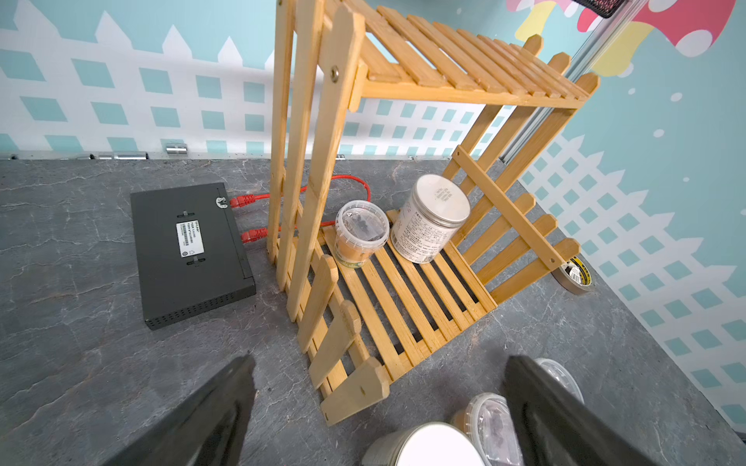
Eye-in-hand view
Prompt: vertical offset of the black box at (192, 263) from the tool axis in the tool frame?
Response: 7.6 centimetres down.

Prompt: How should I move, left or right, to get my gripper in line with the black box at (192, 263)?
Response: Left.

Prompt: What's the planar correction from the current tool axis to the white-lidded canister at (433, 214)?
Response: 7.3 centimetres right, 5.0 centimetres down.

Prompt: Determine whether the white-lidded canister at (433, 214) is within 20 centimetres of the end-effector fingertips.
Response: Nope.

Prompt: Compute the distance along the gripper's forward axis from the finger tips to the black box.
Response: Approx. 17.6 centimetres.

